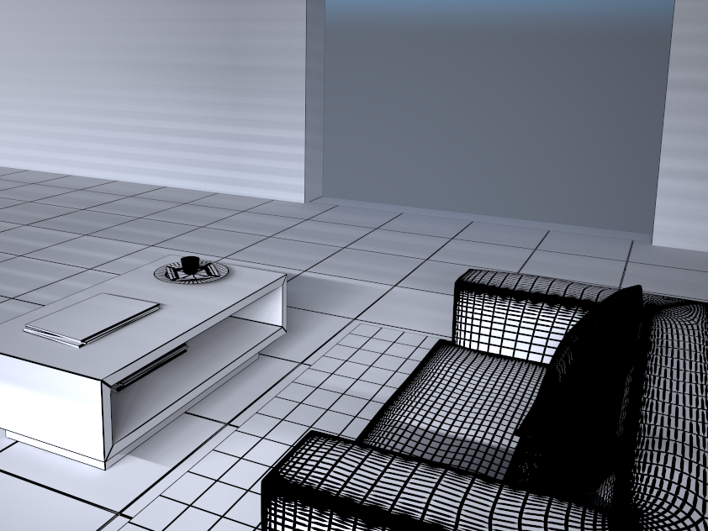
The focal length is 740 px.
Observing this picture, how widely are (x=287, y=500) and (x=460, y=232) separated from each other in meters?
4.31

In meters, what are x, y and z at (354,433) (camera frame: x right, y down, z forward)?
(0.00, 0.62, 2.85)

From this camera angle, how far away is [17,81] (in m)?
7.58

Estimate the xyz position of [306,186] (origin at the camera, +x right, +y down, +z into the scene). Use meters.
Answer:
(-0.42, -0.70, 6.54)

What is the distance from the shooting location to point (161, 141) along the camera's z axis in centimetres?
702

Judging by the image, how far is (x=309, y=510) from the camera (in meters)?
1.56

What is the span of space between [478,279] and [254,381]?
1.07 meters

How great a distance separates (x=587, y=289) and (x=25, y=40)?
22.1ft

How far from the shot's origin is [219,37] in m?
6.46

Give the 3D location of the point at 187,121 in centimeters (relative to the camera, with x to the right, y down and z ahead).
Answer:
(-157, -135, 683)

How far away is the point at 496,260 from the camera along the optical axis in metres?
5.02

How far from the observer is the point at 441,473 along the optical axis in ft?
5.34

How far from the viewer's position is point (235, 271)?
11.2ft

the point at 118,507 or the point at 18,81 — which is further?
the point at 18,81

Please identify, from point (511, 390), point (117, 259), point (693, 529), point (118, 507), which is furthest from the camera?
point (117, 259)

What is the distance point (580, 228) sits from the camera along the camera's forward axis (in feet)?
19.5

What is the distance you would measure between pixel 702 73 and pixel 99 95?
212 inches

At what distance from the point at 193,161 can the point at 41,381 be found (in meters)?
4.70

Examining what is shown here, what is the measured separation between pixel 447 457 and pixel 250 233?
3.62 meters

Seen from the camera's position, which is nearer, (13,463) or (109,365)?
(109,365)

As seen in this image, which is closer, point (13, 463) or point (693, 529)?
point (693, 529)

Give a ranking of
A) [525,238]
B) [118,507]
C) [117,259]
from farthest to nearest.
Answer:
[525,238]
[117,259]
[118,507]

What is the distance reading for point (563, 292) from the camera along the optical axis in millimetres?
2738
